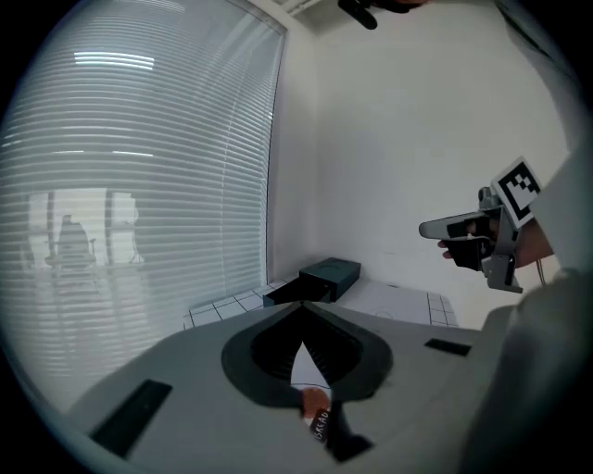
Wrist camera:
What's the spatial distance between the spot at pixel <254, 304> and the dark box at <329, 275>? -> about 24.9 centimetres
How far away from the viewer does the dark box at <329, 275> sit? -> about 44.1 centimetres
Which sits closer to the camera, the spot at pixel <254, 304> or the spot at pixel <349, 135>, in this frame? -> the spot at pixel <254, 304>
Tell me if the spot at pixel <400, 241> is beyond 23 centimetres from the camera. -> yes
